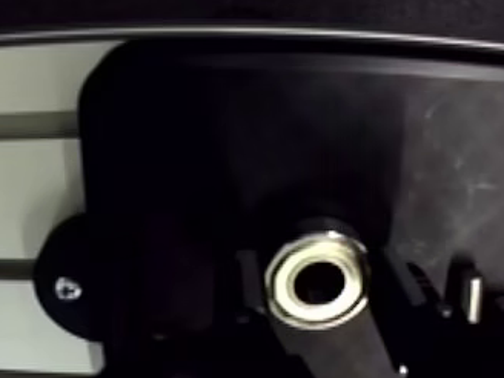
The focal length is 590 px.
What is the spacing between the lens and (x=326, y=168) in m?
0.172

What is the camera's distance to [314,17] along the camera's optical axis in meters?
0.165

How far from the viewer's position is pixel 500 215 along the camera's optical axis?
183 millimetres

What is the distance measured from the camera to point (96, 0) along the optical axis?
15.4 cm

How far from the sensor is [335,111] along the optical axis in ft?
0.543

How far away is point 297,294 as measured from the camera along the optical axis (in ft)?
0.582

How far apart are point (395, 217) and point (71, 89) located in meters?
0.105

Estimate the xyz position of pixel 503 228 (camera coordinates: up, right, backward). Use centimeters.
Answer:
(-1.2, 8.5, -18.5)

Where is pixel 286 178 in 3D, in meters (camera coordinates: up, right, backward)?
(0.003, 0.010, -0.173)

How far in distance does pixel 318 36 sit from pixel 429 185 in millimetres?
57

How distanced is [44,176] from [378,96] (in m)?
0.102

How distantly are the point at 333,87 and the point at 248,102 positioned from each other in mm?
24

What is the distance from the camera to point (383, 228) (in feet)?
0.597

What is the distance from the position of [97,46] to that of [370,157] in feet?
0.278

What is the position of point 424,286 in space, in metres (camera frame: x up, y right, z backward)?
(-0.027, 0.049, -0.159)

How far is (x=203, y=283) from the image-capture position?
0.609ft

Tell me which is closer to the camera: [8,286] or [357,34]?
[357,34]

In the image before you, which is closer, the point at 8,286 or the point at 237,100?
the point at 237,100

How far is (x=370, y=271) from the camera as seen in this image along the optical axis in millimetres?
175
